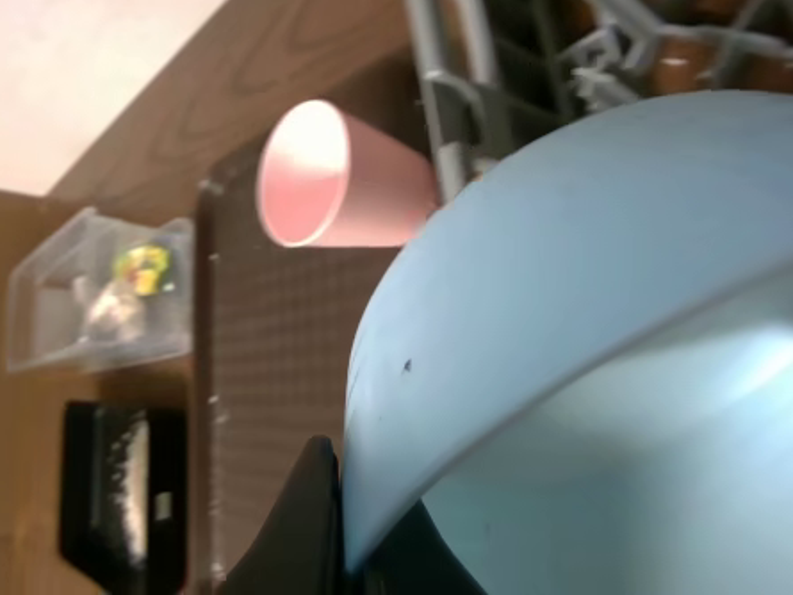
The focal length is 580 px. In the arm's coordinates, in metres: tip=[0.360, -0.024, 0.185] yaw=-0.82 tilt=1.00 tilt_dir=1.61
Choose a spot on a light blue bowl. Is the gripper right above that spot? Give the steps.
Light blue bowl: pixel (742, 489)
Spot straight below the gripper: (570, 443)
Offset right in the picture ~ 0.030 m
Offset up in the picture ~ -0.009 m
Picture right, in the arm's axes = (cos(yaw), sin(yaw)) = (cos(-0.82), sin(-0.82)) = (0.682, -0.731)
Picture up, in the arm's axes = (-sin(yaw), cos(yaw)) = (0.731, 0.682)
Move = offset right * picture right + offset up * picture up = 0.030 * (0.682, -0.731) + (-0.009) * (0.731, 0.682) = (0.014, -0.028) m
New position = tip + move = (0.360, -0.024) + (0.014, -0.028) = (0.374, -0.052) m
Distance to move = sqrt(0.014**2 + (-0.028)**2) = 0.031 m
Lined up (within 0.02 m)? 0.031 >= 0.02, so no
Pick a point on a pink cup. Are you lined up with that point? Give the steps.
Pink cup: pixel (346, 184)
Spot straight below the gripper: (570, 443)
Offset right in the picture ~ -0.126 m
Offset up in the picture ~ 0.104 m
Picture right, in the arm's axes = (cos(yaw), sin(yaw)) = (cos(-0.82), sin(-0.82)) = (0.682, -0.731)
Picture up, in the arm's axes = (-sin(yaw), cos(yaw)) = (0.731, 0.682)
Move = offset right * picture right + offset up * picture up = -0.126 * (0.682, -0.731) + 0.104 * (0.731, 0.682) = (-0.010, 0.163) m
New position = tip + move = (0.360, -0.024) + (-0.010, 0.163) = (0.350, 0.139) m
Distance to move = sqrt((-0.010)**2 + 0.163**2) = 0.163 m
Lined up (within 0.02 m)? 0.163 >= 0.02, so no
